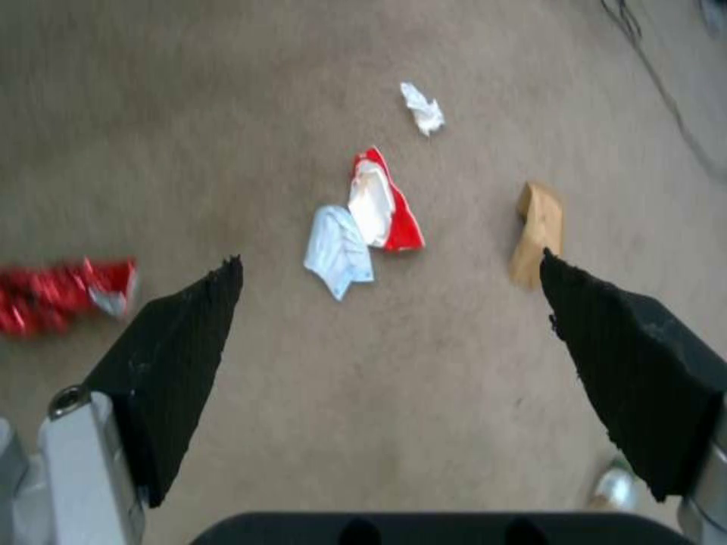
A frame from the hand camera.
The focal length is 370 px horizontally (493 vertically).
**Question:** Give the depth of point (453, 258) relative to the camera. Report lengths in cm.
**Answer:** Around 65.1 cm.

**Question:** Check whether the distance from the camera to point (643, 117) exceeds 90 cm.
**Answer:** Yep.

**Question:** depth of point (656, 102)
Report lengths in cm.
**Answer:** Around 138.5 cm.

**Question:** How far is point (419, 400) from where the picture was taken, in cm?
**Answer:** Around 53.1 cm.

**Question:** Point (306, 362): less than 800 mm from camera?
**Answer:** Yep.

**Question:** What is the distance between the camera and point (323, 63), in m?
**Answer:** Around 0.665 m.

